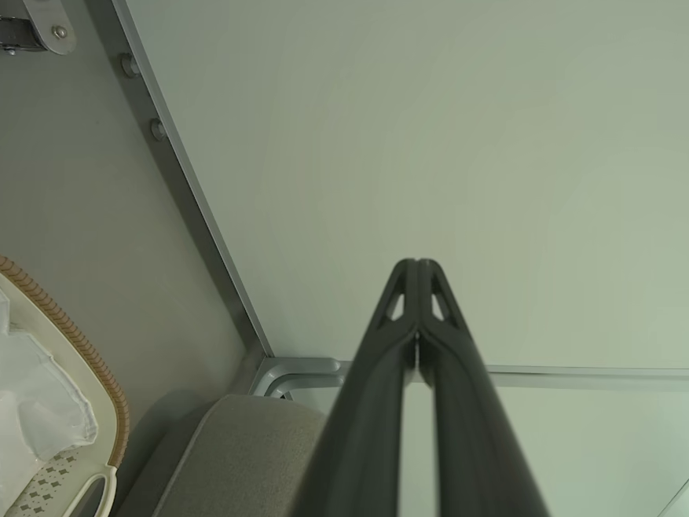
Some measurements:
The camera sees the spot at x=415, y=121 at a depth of 21.0 inches.
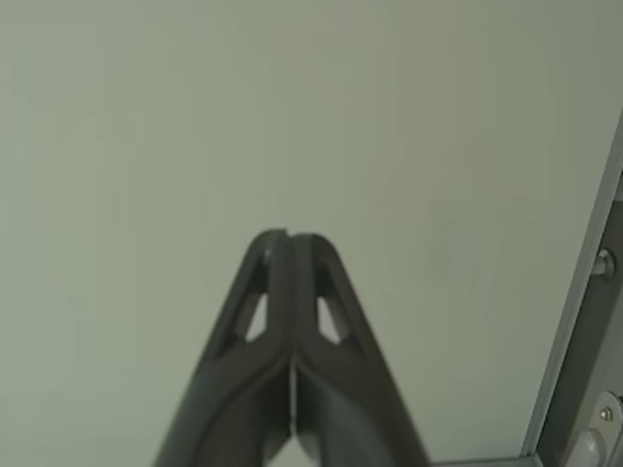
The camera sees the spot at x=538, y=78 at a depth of 26.3 inches.
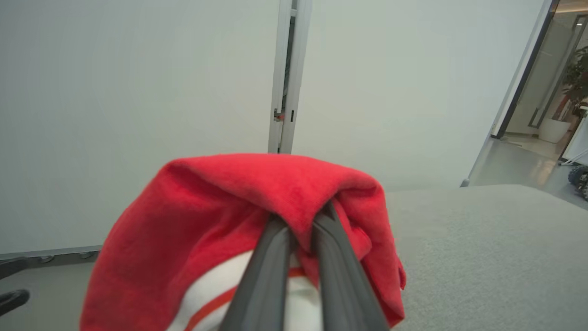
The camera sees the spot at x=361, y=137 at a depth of 31.7 inches.
